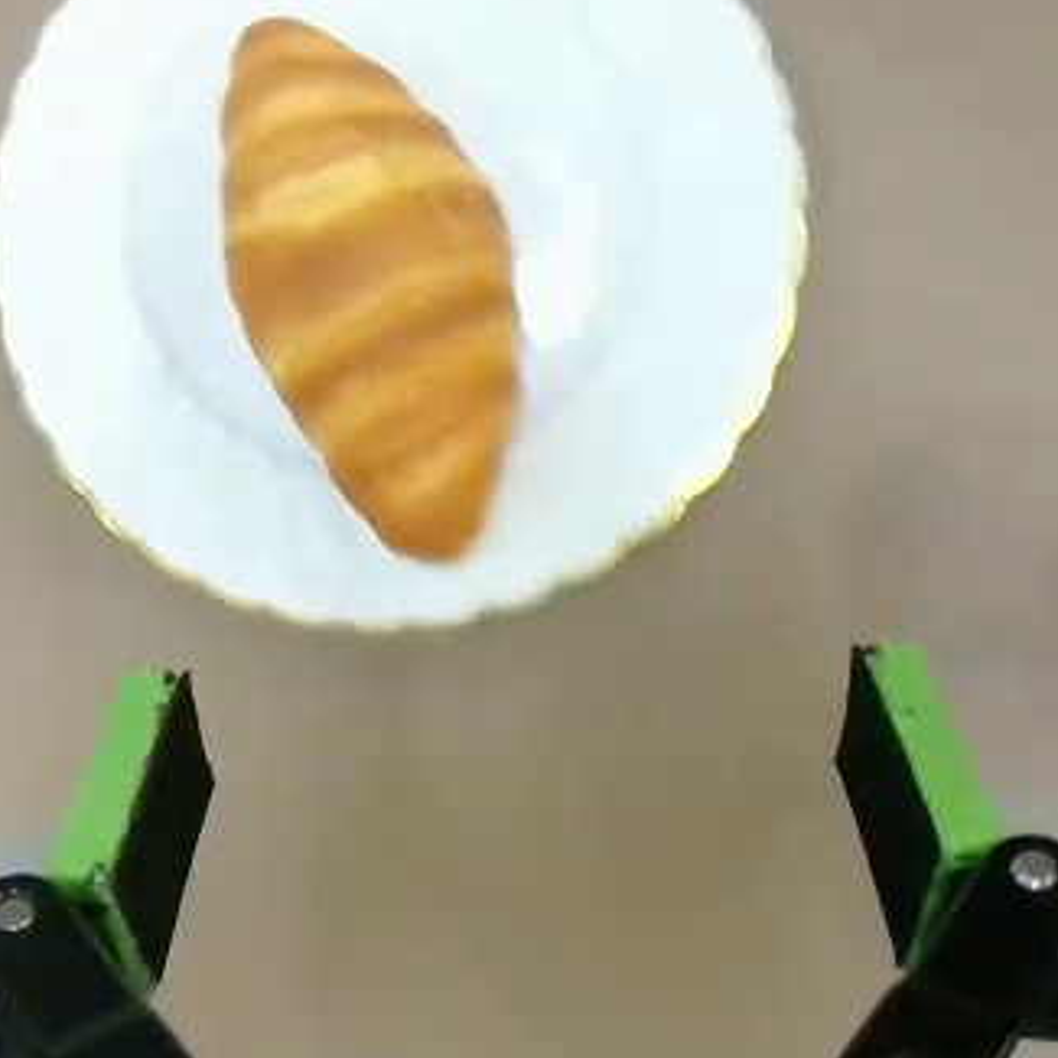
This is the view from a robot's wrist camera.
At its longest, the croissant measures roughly 12 centimetres.
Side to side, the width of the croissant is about 7 centimetres.
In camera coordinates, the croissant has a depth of 27 centimetres.
